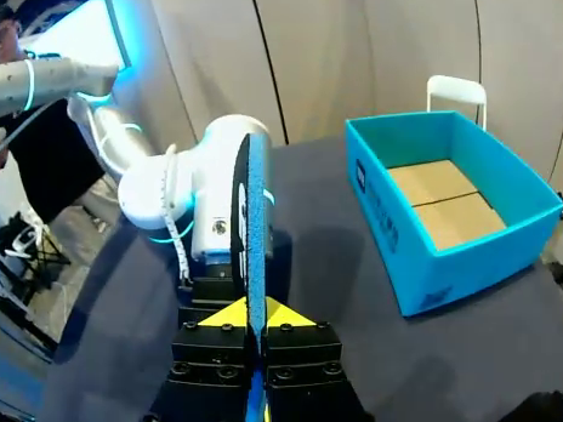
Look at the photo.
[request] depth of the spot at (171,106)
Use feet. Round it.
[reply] 6 feet
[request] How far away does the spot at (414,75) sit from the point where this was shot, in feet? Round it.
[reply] 4 feet
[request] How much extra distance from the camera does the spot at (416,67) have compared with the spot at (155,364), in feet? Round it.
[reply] 3 feet
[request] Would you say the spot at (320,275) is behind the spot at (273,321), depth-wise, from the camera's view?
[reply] yes
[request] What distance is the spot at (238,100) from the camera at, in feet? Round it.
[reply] 5 feet
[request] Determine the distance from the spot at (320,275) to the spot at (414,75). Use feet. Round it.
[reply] 5 feet
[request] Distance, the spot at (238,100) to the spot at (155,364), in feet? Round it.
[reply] 5 feet
